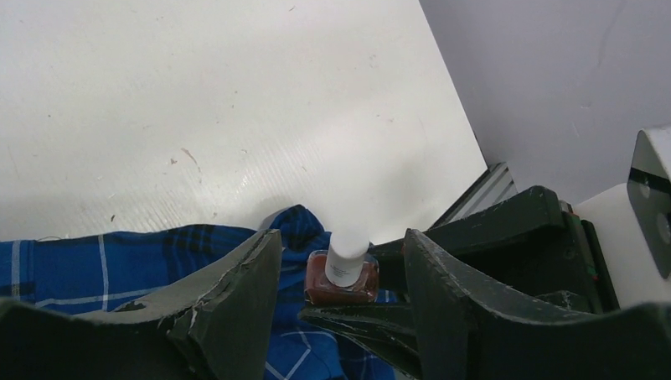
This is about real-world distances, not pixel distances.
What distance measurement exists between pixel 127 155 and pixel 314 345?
0.742 ft

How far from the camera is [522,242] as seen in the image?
0.516 feet

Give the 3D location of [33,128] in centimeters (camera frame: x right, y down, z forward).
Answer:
(-22.5, -4.6, 27.4)

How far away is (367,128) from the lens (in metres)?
0.49

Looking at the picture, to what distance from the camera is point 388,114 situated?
52.2cm

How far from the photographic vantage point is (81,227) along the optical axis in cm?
28.2

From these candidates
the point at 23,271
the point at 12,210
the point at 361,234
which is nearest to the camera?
the point at 361,234

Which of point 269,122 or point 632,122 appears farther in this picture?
point 632,122

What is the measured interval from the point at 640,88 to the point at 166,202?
665 mm

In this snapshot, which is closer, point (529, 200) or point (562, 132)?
point (529, 200)

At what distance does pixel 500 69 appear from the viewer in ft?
2.07

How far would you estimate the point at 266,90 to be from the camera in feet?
1.33

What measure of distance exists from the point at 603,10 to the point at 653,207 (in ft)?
1.82

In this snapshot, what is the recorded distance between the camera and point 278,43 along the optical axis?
1.391ft

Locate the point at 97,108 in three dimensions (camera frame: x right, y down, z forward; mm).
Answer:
(-195, -67, 301)

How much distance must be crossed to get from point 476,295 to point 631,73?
645mm

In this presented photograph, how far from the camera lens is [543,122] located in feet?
2.08

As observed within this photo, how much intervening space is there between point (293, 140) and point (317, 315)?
0.880ft

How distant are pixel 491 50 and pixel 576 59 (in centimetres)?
13.2

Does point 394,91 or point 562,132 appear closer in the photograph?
point 394,91

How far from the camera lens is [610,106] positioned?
22.23 inches

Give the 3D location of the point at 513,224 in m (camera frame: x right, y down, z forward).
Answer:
(0.079, 0.015, 0.158)

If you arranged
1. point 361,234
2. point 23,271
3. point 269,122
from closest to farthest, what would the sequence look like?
point 361,234
point 23,271
point 269,122
